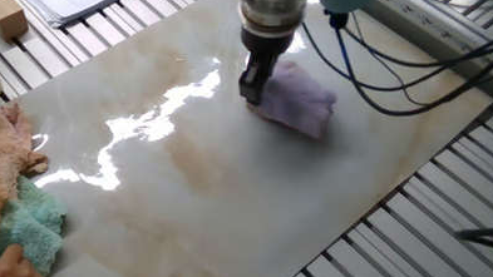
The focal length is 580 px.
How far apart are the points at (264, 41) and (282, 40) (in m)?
0.025
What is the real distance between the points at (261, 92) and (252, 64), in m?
0.103
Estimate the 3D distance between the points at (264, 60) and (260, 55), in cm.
1.2
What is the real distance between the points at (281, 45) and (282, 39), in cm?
1.2
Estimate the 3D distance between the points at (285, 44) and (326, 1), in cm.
22.4
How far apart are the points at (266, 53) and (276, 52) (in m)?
0.014
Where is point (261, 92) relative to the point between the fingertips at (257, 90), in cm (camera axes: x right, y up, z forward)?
0.5, -0.3, -1.2
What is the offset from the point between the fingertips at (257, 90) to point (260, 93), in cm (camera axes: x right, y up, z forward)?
0.2, -0.5, -1.8
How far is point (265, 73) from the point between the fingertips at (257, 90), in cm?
6.9
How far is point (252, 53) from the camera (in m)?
0.796
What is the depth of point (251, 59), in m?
0.804
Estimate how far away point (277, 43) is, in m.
0.771
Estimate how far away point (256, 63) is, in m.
0.807
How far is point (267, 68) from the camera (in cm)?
83.7
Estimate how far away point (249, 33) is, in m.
0.773
